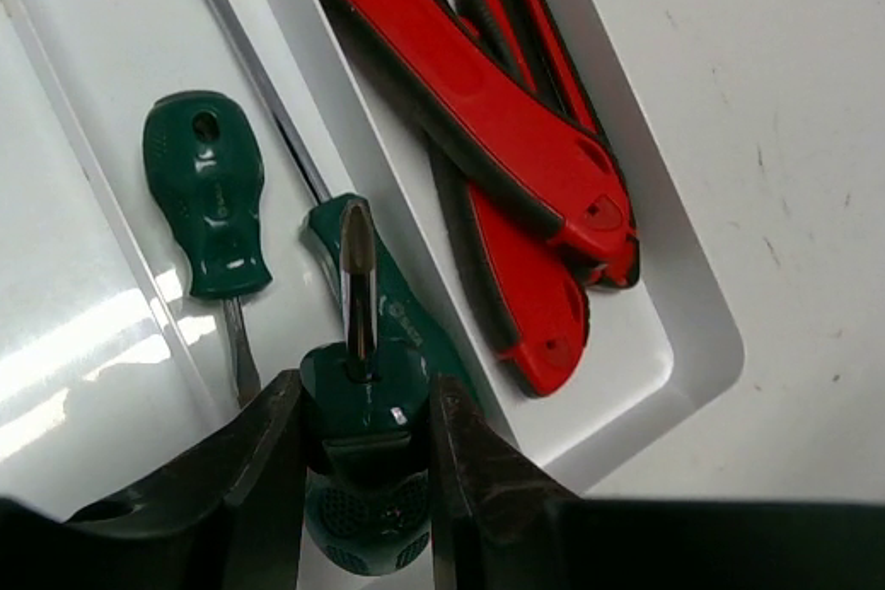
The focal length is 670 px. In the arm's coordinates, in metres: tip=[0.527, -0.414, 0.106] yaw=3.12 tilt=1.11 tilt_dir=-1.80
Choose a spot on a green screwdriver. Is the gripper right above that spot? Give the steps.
Green screwdriver: at (200, 154)
Going straight down, the gripper lands at: (370, 390)
Offset right in the image ≈ -0.036 m
Offset up in the image ≈ 0.067 m
Image right, in the arm's axes = (cos(yaw), sin(yaw)) = (cos(3.12), sin(3.12)) = (-1.000, 0.022)
Image up, in the arm's axes = (-sin(yaw), cos(yaw)) = (-0.022, -1.000)
Move = offset right · image right + offset up · image up = -0.036 · (-1.000, 0.022) + 0.067 · (-0.022, -1.000) = (0.035, -0.068) m
Goal = tip + move = (0.527, -0.414) + (0.035, -0.068) = (0.562, -0.482) m
Length of the move = √(0.035² + (-0.068)²) = 0.076 m
Lined up (within 0.02 m)? 0.076 ≥ 0.02, so no
